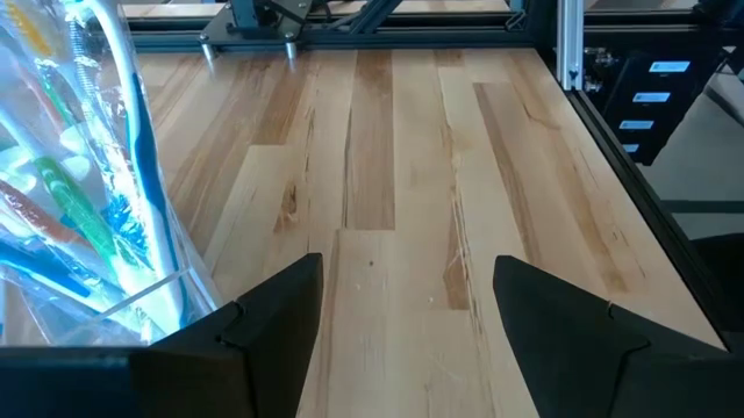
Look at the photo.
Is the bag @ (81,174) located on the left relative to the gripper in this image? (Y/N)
Y
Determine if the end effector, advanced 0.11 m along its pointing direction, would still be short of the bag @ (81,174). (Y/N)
N
